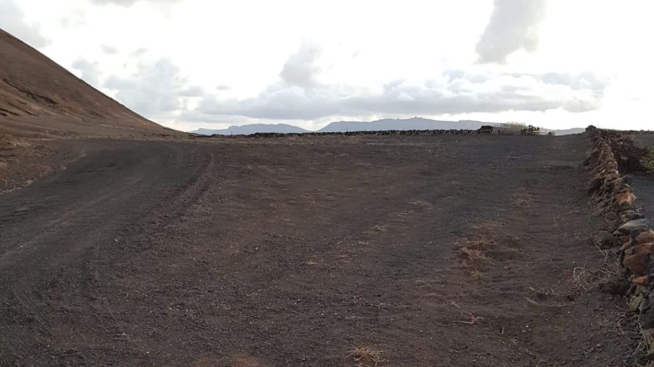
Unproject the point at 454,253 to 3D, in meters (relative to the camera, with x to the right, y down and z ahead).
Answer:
(1.66, 0.91, 7.18)

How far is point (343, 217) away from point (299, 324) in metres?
3.87

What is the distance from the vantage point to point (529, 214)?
360 inches

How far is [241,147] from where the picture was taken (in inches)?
622

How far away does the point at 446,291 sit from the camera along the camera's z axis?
19.6ft

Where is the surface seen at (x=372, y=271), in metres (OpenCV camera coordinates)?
(0.55, 1.06, 6.62)

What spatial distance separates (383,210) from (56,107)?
24.5 m

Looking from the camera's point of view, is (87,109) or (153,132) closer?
(153,132)

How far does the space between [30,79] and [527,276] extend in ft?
106

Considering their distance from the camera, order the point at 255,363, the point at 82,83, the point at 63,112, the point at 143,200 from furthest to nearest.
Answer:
the point at 82,83 > the point at 63,112 > the point at 143,200 > the point at 255,363

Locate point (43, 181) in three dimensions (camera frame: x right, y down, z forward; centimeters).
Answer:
(-586, -4, 1141)

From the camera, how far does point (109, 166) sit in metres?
13.2

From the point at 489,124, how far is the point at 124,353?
27.2 m

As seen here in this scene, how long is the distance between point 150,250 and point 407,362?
12.9 ft

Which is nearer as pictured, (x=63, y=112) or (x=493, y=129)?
(x=493, y=129)

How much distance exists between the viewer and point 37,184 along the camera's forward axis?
11133 mm

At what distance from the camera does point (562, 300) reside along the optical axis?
563cm

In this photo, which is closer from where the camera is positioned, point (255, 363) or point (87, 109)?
point (255, 363)

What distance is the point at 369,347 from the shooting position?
4715 mm

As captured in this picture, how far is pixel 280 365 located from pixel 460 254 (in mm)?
3385

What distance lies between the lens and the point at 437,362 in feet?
14.9

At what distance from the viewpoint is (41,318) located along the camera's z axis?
5.20m

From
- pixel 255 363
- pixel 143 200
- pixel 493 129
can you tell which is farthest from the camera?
pixel 493 129
